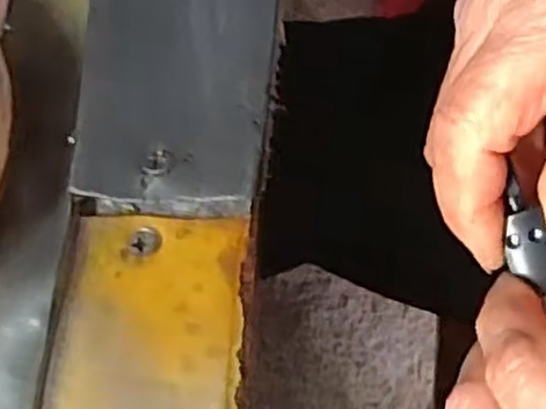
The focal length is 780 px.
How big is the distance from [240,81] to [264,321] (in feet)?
2.150

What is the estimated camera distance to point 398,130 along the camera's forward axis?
45.4cm

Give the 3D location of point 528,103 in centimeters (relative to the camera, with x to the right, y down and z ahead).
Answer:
(6.0, -2.3, 18.2)

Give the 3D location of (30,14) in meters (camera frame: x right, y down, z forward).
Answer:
(-0.069, -0.054, 0.229)

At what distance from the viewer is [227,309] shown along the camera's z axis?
20.3 centimetres

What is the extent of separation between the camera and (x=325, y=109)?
455 mm

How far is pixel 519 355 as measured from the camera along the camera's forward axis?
0.564ft

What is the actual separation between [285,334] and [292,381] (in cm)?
5.2

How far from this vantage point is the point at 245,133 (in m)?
0.208

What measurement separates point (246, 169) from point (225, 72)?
0.028m

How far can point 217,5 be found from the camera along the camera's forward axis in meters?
0.218

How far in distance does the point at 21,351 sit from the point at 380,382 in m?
0.669

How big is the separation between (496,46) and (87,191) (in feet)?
0.353

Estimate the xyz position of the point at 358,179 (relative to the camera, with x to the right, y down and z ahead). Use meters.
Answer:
(0.050, -0.014, 0.453)

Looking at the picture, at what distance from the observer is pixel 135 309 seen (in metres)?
0.203

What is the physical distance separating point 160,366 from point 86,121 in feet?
0.222

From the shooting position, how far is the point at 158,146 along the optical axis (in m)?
0.207

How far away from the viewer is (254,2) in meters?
0.218
